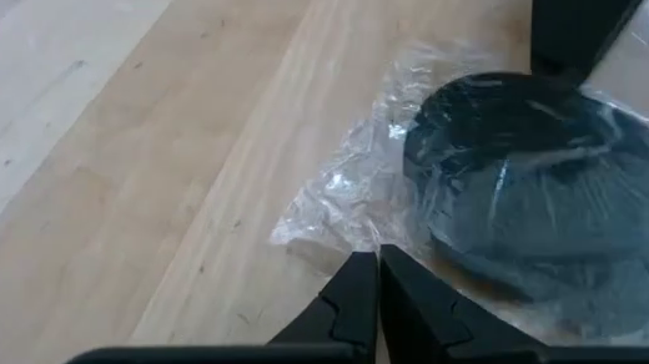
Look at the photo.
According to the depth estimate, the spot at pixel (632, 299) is 10.0 centimetres from the camera.
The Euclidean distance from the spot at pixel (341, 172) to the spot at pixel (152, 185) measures 5.1 centimetres.
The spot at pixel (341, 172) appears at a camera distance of 11.4 centimetres.
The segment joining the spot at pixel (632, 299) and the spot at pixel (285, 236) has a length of 9.1 centimetres.
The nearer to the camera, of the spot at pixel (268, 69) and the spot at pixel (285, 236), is the spot at pixel (285, 236).
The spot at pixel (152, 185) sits 11.0 centimetres from the camera.
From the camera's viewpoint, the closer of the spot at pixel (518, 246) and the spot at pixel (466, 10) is the spot at pixel (518, 246).
